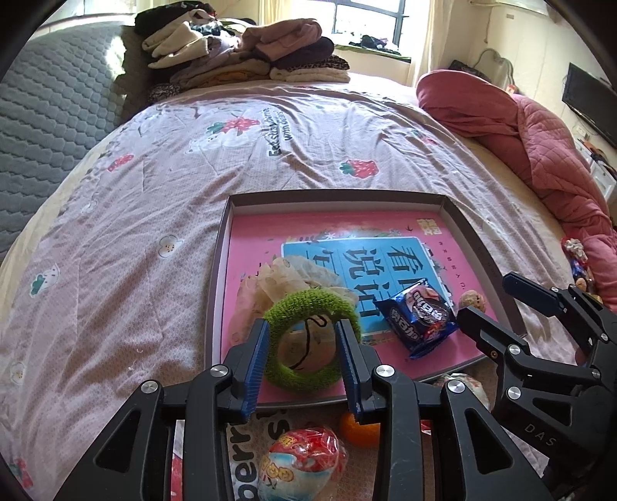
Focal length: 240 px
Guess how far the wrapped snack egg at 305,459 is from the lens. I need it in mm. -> 99 millimetres
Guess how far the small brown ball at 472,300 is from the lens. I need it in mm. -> 187 millimetres
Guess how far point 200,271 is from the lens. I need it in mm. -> 230 millimetres
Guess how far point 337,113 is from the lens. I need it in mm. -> 510 millimetres
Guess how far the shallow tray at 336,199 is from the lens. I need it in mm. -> 287 millimetres
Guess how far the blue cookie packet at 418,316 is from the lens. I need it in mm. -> 176 millimetres
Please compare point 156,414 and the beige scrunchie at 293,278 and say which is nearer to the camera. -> Point 156,414
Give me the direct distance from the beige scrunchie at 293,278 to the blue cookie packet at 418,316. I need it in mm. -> 107 millimetres
